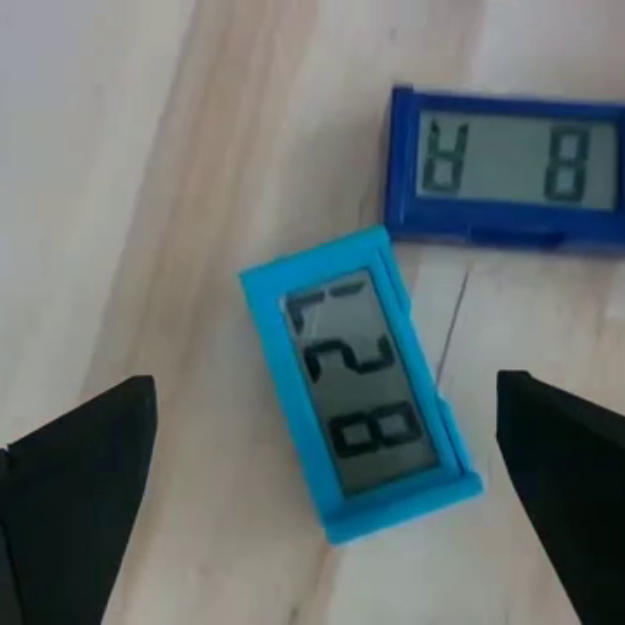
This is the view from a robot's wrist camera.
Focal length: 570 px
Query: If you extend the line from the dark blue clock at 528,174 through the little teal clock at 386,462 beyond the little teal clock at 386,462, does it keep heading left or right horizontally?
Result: left
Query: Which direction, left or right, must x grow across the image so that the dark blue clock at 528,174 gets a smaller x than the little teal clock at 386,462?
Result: left
